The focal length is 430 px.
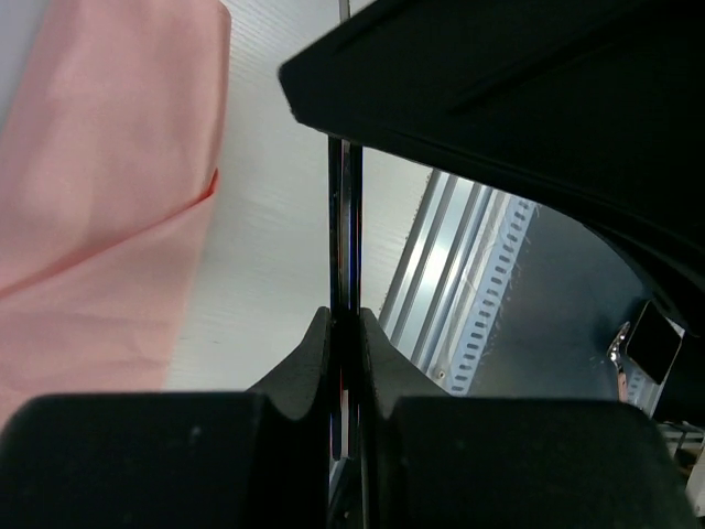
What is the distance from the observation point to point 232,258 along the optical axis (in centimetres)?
27.5

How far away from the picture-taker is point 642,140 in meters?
0.073

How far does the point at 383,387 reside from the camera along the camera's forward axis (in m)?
0.082

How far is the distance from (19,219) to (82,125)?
5.3cm

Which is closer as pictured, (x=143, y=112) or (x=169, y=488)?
(x=169, y=488)

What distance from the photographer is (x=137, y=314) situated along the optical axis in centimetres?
22.9

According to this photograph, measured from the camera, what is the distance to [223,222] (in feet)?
0.875

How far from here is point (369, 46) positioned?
0.276ft

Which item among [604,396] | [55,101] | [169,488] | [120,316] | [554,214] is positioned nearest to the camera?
[169,488]

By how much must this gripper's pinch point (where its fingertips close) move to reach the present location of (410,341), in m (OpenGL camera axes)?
(0.052, -0.046, -0.224)

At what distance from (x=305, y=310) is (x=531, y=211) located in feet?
0.814

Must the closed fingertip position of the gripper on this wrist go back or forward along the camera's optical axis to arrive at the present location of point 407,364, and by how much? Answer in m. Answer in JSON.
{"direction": "back", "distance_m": 0.053}

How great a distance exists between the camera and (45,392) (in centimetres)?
21.5

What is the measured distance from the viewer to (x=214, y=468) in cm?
3.1

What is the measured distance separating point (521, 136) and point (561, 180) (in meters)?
0.011

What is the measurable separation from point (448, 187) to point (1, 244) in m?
0.296

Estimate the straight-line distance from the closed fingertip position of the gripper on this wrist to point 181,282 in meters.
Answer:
0.129

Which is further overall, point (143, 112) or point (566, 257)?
point (566, 257)

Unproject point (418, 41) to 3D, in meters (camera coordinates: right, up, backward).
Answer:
(0.012, 0.043, -0.081)

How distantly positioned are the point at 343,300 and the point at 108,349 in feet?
0.552

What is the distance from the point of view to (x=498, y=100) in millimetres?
79

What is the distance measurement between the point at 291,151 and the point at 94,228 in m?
0.125

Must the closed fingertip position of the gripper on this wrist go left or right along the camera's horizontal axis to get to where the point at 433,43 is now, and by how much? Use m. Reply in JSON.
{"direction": "right", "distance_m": 0.018}

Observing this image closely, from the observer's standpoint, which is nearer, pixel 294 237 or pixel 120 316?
pixel 120 316

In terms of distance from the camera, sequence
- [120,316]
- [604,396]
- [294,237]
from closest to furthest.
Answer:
[120,316] → [294,237] → [604,396]

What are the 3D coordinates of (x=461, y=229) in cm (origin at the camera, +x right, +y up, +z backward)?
(9.3, 3.2, -37.6)

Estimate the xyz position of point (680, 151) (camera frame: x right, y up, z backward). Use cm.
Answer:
(5.5, 1.9, -7.2)
